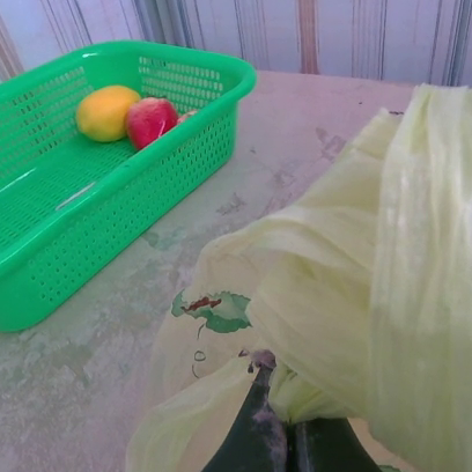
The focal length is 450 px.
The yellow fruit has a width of 6 centimeters.
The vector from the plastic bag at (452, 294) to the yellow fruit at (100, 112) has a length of 53 centimeters.
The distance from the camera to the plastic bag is 7 centimeters.
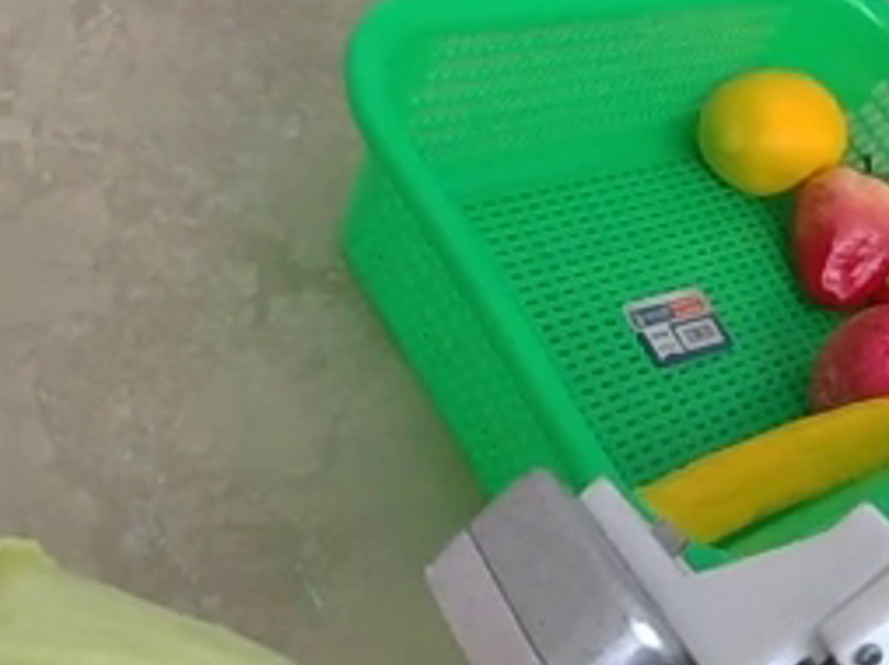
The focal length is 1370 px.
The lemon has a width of 7 centimeters.
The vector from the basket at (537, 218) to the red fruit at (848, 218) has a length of 16 centimeters.
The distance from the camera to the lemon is 68 centimeters.
